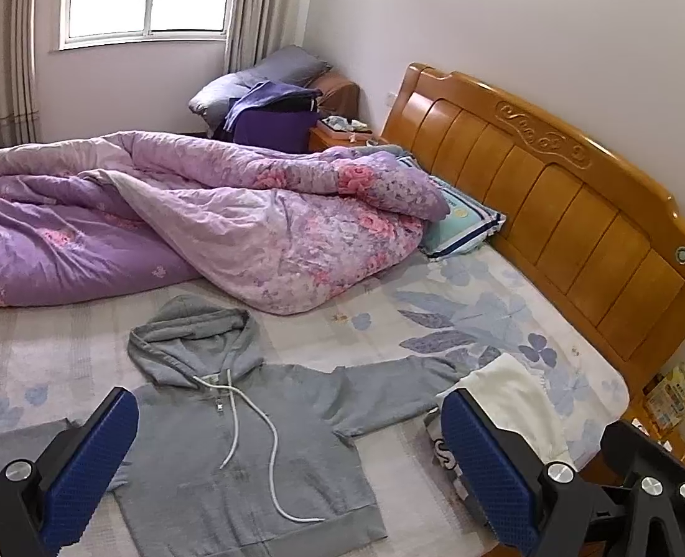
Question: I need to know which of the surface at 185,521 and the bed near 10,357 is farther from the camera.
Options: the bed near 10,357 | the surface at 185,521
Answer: the bed near 10,357

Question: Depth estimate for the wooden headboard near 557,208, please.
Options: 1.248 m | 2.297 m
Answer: 1.248 m

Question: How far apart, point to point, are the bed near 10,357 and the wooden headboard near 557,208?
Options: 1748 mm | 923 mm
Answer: 1748 mm

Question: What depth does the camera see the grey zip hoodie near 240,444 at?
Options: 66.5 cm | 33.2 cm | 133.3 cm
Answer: 66.5 cm

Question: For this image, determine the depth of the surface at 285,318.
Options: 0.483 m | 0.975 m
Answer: 0.975 m

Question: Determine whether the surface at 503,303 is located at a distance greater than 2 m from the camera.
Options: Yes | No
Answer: No

